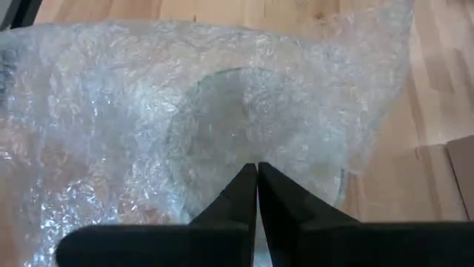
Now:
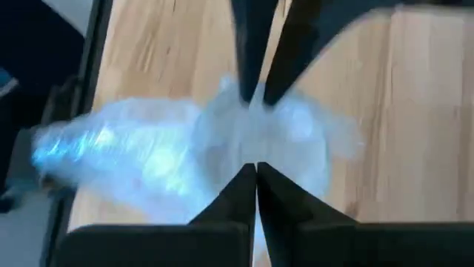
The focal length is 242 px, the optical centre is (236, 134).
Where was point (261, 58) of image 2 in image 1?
moved
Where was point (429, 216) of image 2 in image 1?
out of view
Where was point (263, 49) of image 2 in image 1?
moved
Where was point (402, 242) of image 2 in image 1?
on the gripper
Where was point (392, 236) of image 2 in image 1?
on the gripper
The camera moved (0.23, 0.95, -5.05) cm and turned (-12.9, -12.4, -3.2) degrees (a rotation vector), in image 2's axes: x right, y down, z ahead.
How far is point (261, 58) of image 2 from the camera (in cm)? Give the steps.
In image 1: it moved, so can't triangulate
Depth ≈ 13.0 cm
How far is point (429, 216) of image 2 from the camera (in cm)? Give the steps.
In image 1: out of view, so can't triangulate
Depth ≈ 25.8 cm
